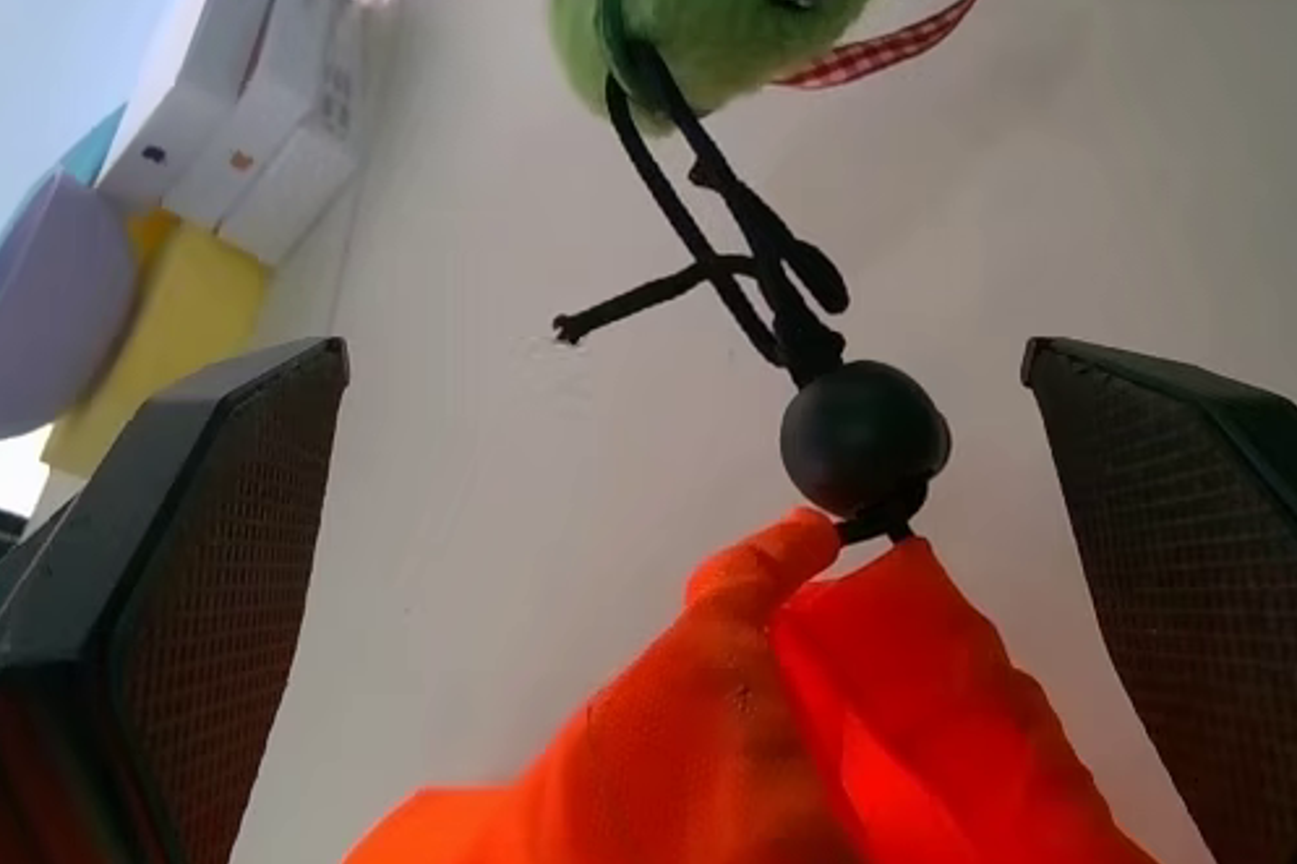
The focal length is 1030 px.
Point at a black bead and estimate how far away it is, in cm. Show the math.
Pixel: (862, 439)
Edges: (811, 503), (911, 379)
Span in pixels = sqrt((911 - 811)^2 + (503 - 379)^2) = 159 px
True span: about 1.9 cm
Distance = focal length * true span / span in pixels = 1030 * 1.9 / 159 = 12.3 cm
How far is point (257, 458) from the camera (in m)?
0.079
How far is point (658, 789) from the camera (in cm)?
10.6
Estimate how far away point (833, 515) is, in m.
0.123
